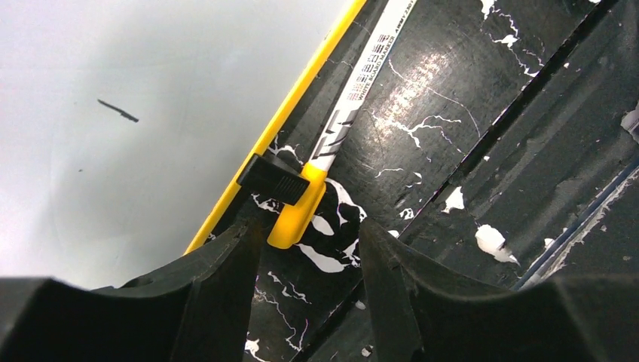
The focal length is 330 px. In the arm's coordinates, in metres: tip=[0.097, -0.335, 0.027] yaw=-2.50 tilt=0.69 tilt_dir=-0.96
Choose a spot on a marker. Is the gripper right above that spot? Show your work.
Marker: pixel (298, 213)
Spot straight below the gripper: (308, 221)
Gap right in the picture ≈ -0.004 m
Gap up in the picture ≈ 0.006 m
Picture right, in the arm's axes = (cos(yaw), sin(yaw)) = (cos(-2.50), sin(-2.50)) = (-0.801, -0.598)
Picture up, in the arm's axes = (-sin(yaw), cos(yaw)) = (0.598, -0.801)
Move = gap right × picture right + gap up × picture up = -0.004 × (-0.801, -0.598) + 0.006 × (0.598, -0.801) = (0.007, -0.002) m
Goal = tip + move = (0.097, -0.335) + (0.007, -0.002) = (0.104, -0.337) m
Distance to move = √(0.007² + (-0.002)²) = 0.007 m
Lined up (within 0.02 m)? 0.007 < 0.02, so yes
